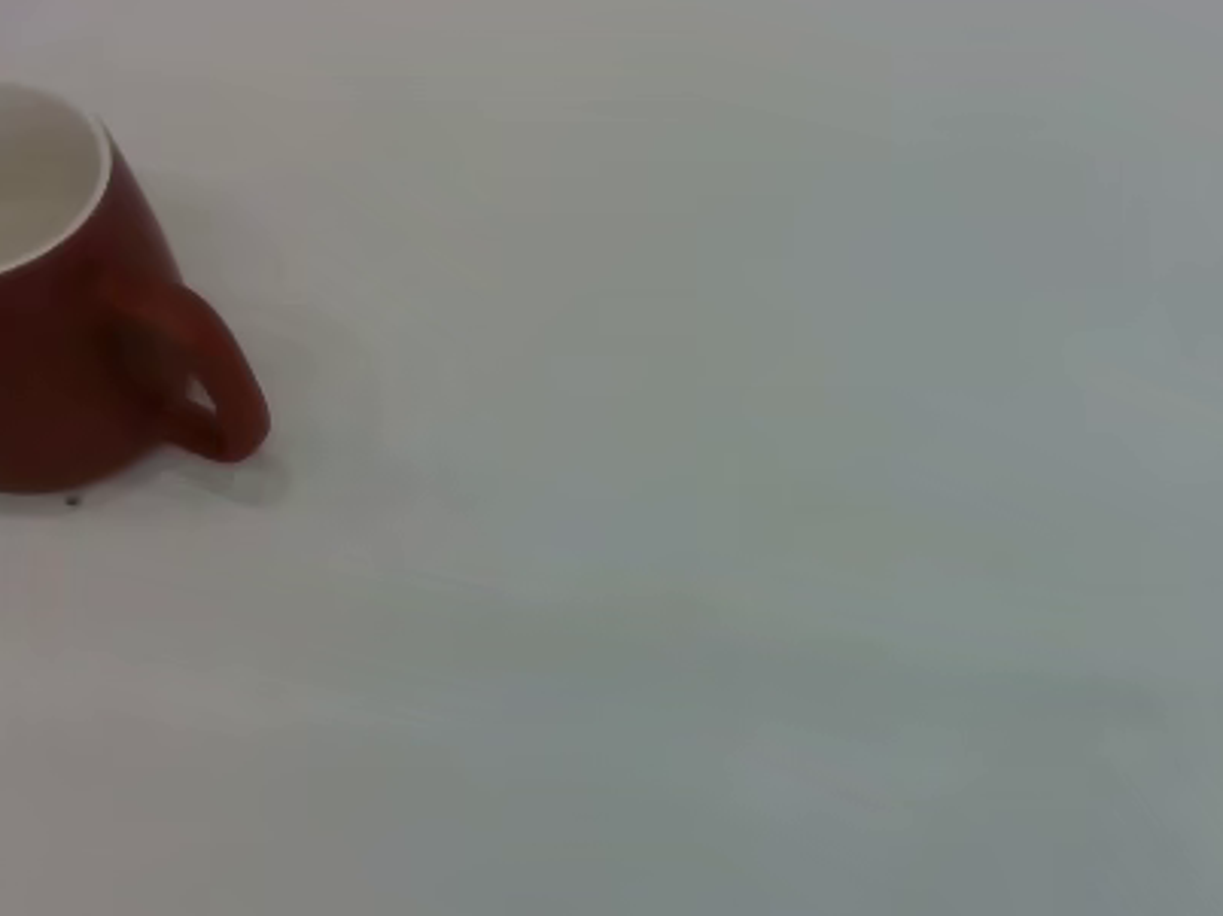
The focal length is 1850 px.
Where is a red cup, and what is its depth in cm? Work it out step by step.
Position in the image: (62, 333)
Opposite edges: (94, 117), (94, 479)
Apparent size = 479 - 117 = 362 px
True size ≈ 10.3 cm
Depth = focal length * true size / apparent size = 1850 * 10.3 / 362 = 52.6 cm
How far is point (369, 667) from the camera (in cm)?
53.1
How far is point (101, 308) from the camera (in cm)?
49.6
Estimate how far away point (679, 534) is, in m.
0.56
